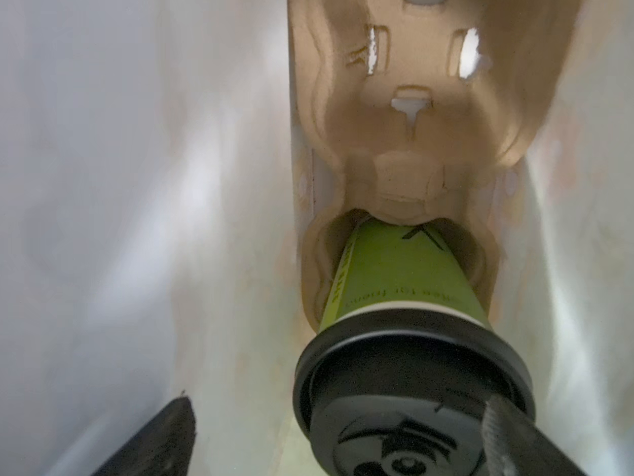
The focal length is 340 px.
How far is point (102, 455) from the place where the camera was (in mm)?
106

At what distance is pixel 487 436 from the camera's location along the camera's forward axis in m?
0.090

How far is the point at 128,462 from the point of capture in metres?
0.081

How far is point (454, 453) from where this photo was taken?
0.333 ft

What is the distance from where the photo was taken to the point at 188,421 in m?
0.099
